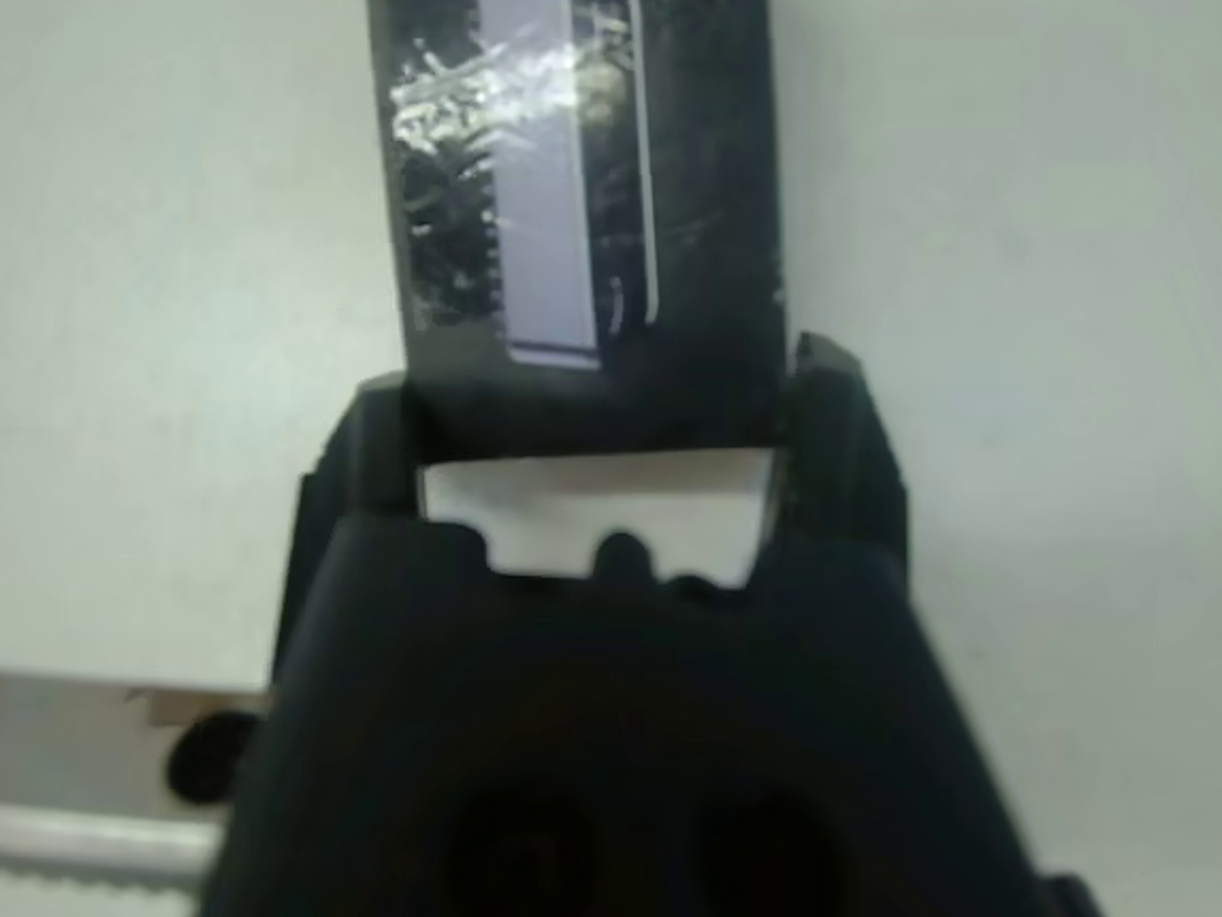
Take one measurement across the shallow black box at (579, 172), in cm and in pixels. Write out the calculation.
Physical size ≈ 5.9 cm
Endpoints: (389, 184), (774, 161)
Size in pixels = √((774 − 389)² + (184 − 161)²) = 386 px
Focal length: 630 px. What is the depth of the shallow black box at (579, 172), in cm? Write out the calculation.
Depth = focal length × physical size / size in pixels = 630 × 5.9 / 386 = 9.6 cm
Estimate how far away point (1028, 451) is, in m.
0.114
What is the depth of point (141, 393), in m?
0.126
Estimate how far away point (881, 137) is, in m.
0.122
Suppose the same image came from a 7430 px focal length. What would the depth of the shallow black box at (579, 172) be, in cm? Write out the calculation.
Depth = focal length × physical size / size in pixels = 7430 × 5.9 / 386 = 113.6 cm
